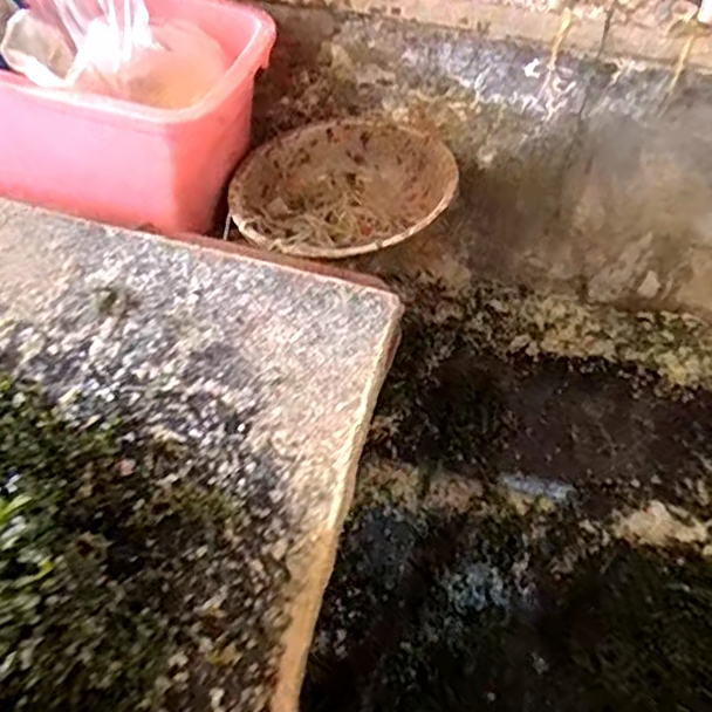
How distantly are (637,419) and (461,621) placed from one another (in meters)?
0.28

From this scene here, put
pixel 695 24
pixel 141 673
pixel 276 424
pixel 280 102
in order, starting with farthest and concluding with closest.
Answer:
pixel 280 102 → pixel 695 24 → pixel 276 424 → pixel 141 673

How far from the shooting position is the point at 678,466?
661mm

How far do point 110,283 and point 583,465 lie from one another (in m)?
0.45

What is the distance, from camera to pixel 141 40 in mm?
536

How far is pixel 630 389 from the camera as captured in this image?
2.388ft

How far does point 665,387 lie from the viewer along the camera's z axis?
735 millimetres

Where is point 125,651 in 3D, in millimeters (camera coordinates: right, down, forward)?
(-118, 152, 365)

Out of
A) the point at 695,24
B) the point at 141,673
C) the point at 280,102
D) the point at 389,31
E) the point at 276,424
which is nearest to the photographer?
the point at 141,673

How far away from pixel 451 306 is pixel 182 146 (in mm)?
339

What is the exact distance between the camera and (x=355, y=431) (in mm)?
427

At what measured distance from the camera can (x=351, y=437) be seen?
425 mm

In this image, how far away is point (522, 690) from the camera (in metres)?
0.46

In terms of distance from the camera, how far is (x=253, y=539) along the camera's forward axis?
399mm

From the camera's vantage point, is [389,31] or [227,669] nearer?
[227,669]

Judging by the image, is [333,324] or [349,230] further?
[349,230]

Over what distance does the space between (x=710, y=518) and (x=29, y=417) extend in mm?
531

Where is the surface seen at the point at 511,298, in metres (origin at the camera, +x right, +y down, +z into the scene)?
(0.172, -0.064, 0.790)

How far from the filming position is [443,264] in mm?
792

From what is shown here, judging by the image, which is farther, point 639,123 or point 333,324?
point 639,123

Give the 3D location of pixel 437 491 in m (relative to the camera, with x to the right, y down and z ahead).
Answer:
(0.074, 0.124, 0.650)

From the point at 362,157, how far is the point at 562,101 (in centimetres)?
19.7

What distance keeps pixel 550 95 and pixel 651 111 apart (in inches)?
3.44
